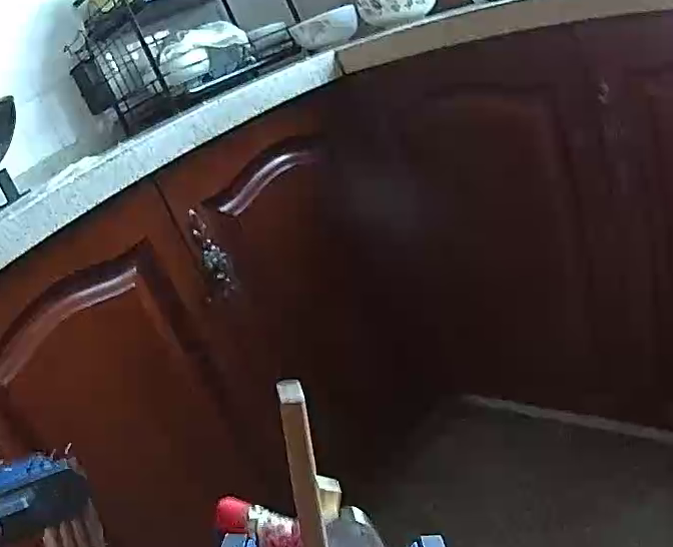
the spot at (476,121) / the spot at (252,382) distance (inches) = 20.3
nearer of the spot at (149,430) and the spot at (252,382) = spot at (149,430)
camera range to the spot at (69,410) (inches) = 27.5
the spot at (617,122) distance from lens (inches) = 29.7
the spot at (507,339) camera depth (inches) = 42.7
the spot at (407,451) z distance from camera (inches) = 46.3
